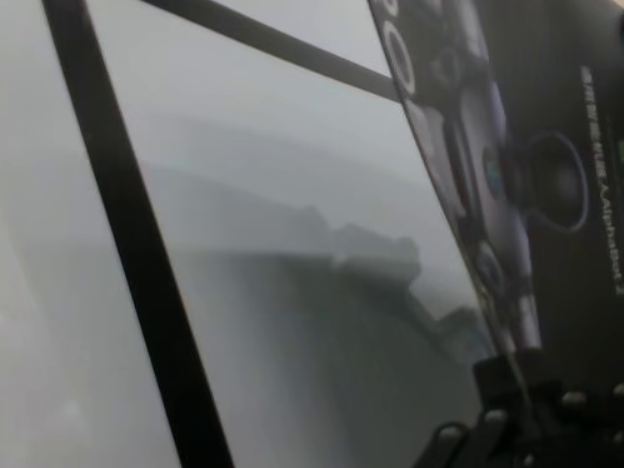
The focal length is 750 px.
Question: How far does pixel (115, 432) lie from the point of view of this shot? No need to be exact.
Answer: 16cm, roughly.

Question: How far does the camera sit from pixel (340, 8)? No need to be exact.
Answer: 37cm, roughly.

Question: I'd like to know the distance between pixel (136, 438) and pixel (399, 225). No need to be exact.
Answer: Around 18cm.

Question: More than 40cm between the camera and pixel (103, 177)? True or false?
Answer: False.

